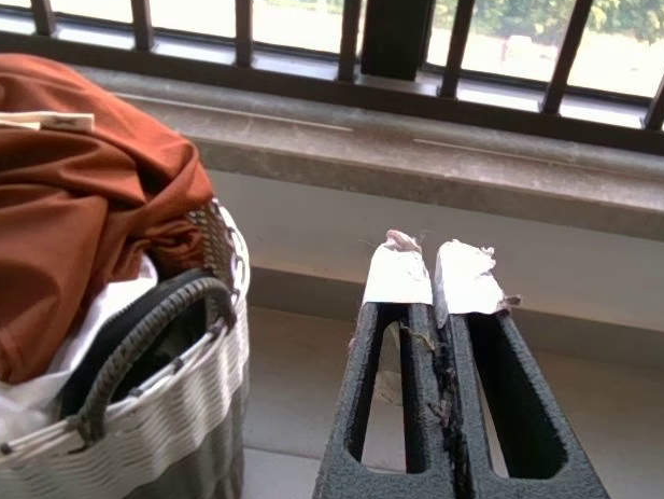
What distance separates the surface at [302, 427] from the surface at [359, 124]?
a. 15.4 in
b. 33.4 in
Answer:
a
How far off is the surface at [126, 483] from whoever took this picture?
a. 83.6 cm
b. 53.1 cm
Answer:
b
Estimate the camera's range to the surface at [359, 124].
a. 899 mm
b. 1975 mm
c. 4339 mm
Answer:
a
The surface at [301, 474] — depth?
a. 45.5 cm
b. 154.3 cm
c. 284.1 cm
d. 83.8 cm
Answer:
d
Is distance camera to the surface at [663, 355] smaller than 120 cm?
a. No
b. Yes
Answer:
b
